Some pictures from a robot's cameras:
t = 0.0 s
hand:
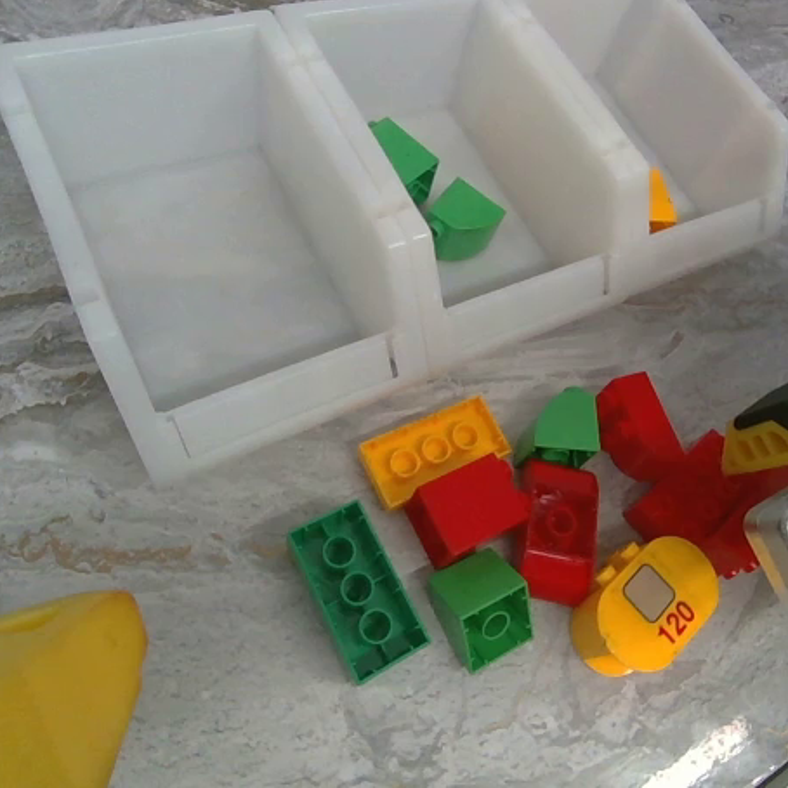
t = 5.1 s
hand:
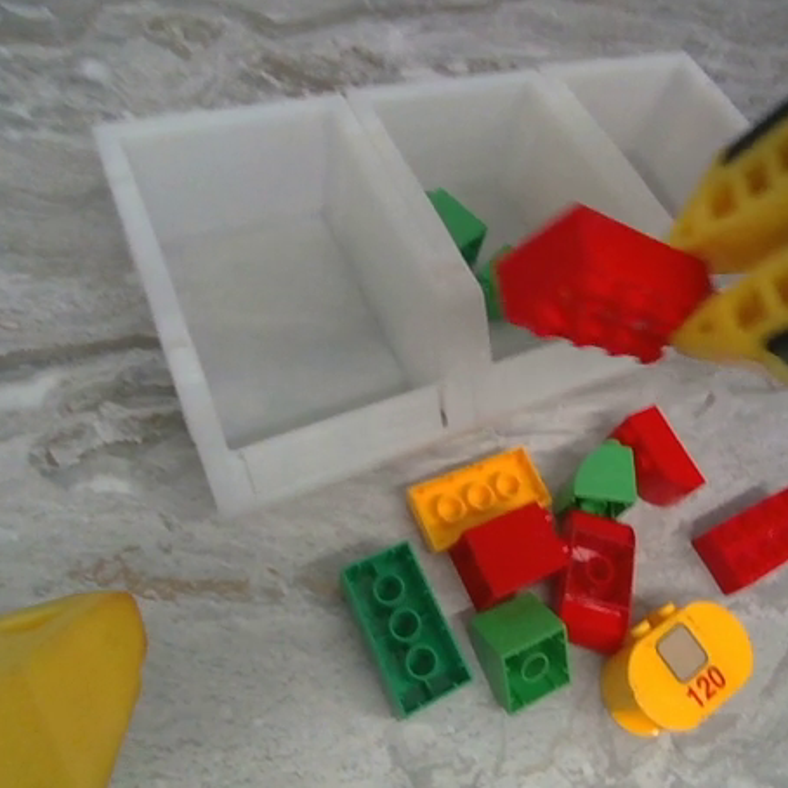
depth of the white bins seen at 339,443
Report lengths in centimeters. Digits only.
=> 29.3
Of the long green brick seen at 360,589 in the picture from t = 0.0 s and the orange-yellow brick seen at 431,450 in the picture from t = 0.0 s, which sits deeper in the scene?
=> orange-yellow brick
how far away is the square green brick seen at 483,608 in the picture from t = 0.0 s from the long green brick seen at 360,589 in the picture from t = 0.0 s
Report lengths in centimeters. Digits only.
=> 4.9
